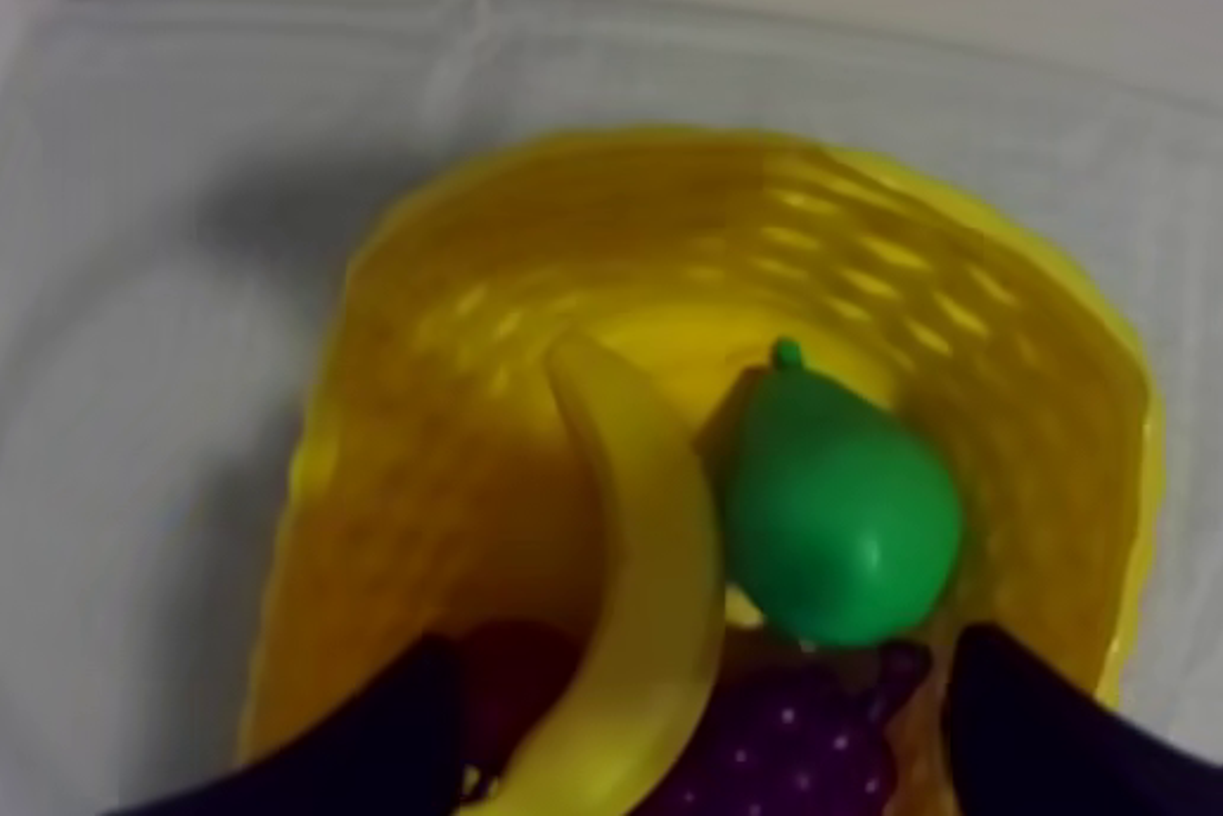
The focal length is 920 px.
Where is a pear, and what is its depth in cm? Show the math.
Pixel: (840, 518)
Edges: (733, 446), (937, 597)
Size in pixels = sqrt((937 - 733)^2 + (597 - 446)^2) = 254 px
Physical size ≈ 6.5 cm
Distance from the camera = focal length * physical size / size in pixels = 920 * 6.5 / 254 = 23.5 cm
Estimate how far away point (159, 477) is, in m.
0.29
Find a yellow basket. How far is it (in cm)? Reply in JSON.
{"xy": [1008, 328], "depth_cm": 19.6}
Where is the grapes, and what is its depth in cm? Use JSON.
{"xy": [797, 750], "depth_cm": 20.8}
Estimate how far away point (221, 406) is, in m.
0.29
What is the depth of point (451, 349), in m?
0.21
